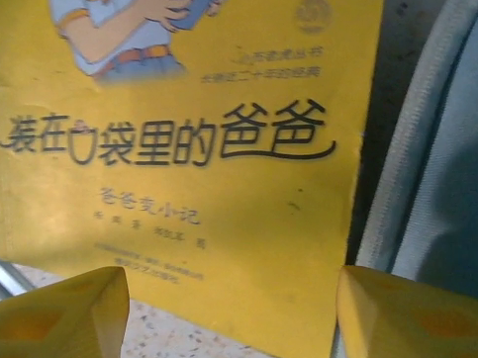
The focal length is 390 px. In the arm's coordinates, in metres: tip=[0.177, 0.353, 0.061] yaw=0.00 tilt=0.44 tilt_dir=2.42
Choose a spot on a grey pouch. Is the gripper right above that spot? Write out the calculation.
Grey pouch: pixel (472, 149)
Spot straight below the gripper: (263, 239)
Offset right in the picture ~ 0.053 m
Offset up in the picture ~ 0.032 m
Picture right, in the arm's axes = (cos(yaw), sin(yaw)) = (cos(0.00), sin(0.00)) = (1.000, 0.000)
Picture up, in the arm's axes = (-sin(yaw), cos(yaw)) = (0.000, 1.000)
Move = offset right * picture right + offset up * picture up = 0.053 * (1.000, 0.000) + 0.032 * (0.000, 1.000) = (0.053, 0.032) m
Target = tip + move = (0.177, 0.353) + (0.053, 0.032) = (0.230, 0.385) m
Length of the move = sqrt(0.053**2 + 0.032**2) = 0.062 m
Lined up (within 0.02 m)? 0.062 >= 0.02, so no
